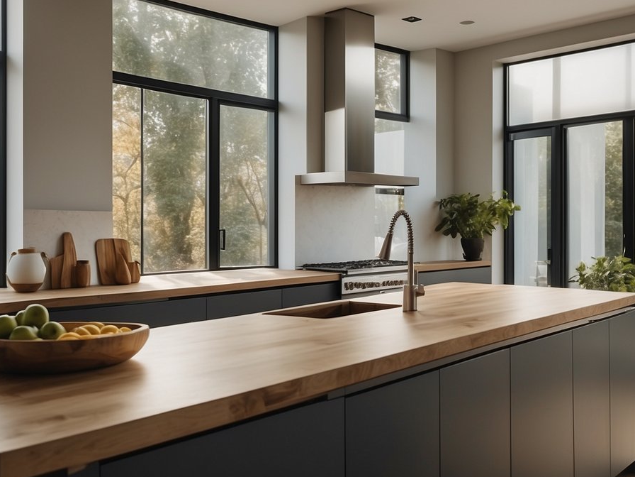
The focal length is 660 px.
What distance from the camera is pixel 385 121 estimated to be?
641cm

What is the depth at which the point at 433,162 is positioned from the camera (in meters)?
6.46

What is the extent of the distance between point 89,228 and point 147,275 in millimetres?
659

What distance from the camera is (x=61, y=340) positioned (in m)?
1.46

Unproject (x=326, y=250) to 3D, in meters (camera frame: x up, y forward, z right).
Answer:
(-0.11, 5.67, 0.07)

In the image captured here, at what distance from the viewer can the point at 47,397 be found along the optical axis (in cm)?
131

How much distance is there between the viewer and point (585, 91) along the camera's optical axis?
591 centimetres

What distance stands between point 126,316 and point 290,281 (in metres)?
1.24

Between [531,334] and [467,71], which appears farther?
[467,71]

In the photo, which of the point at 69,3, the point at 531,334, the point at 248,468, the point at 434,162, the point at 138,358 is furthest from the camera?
the point at 434,162

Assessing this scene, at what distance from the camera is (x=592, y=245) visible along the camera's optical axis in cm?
588

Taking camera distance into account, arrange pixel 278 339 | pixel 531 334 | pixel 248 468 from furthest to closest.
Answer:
pixel 531 334 > pixel 278 339 > pixel 248 468

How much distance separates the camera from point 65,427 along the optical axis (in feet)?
3.68

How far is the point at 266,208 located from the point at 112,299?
2223 mm

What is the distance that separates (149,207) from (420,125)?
10.0 feet

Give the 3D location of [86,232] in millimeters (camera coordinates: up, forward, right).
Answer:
(37, 4058, -1439)

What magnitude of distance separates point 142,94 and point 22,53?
968mm

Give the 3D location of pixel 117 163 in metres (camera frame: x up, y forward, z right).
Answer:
(0.51, 4.46, -1.37)

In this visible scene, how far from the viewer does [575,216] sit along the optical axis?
236 inches

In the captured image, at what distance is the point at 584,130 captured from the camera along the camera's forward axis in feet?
19.5

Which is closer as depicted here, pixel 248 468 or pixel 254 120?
pixel 248 468

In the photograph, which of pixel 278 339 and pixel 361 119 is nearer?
pixel 278 339

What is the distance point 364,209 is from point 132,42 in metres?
2.48
